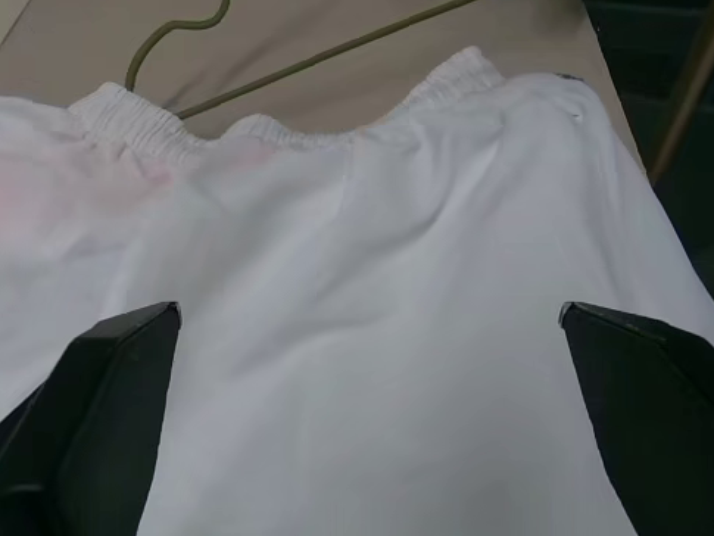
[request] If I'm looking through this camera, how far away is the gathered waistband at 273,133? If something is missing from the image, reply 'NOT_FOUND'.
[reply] approx. 26.5 centimeters
